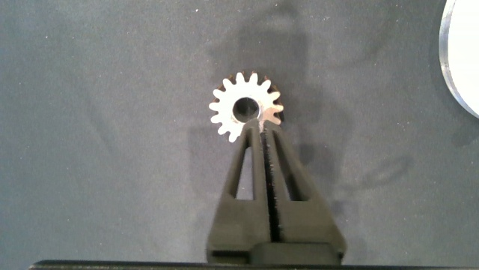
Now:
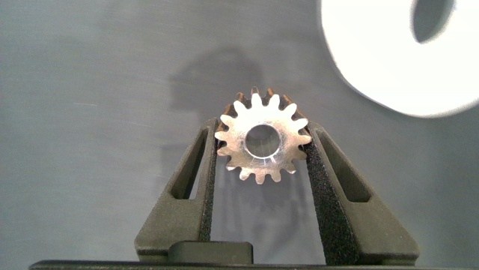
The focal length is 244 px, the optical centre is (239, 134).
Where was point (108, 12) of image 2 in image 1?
[209, 32]
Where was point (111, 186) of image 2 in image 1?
[201, 194]
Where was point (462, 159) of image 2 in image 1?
out of view
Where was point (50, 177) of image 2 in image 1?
[149, 183]
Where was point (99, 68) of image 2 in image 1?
[197, 87]
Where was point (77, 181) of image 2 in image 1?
[171, 188]
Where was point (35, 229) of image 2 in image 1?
[135, 225]
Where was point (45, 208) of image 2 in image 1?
[143, 208]
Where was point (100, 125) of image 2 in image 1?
[194, 140]
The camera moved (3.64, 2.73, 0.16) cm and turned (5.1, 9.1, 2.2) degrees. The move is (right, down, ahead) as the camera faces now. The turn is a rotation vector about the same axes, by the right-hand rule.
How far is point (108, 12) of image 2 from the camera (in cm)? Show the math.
Same point in image 1: (209, 32)
Lens distortion: small
Corrected for the turn = (209, 32) rotated by (-5.1, -9.1, -2.2) degrees = (167, 56)
Parallax in x = 167 - 108 = 59 px
Pixels from centre = 167 - 239 = -72 px
Depth = (focal length · move right - pixels from centre · move ahead) / parallax = (244 · 3.64 - (-72) · 0.16) / 59 = (888.16 - (-11.52)) / 59 = 899.68 / 59 = 15.2 cm
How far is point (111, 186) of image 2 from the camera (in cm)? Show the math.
Same point in image 1: (201, 194)
Lens distortion: small
Corrected for the turn = (201, 194) rotated by (-5.1, -9.1, -2.2) degrees = (161, 223)
Parallax in x = 161 - 111 = 50 px
Pixels from centre = 161 - 239 = -78 px
Depth = (focal length · move right - pixels from centre · move ahead) / parallax = (244 · 3.64 - (-78) · 0.16) / 50 = (888.16 - (-12.48)) / 50 = 900.64 / 50 = 18.0 cm
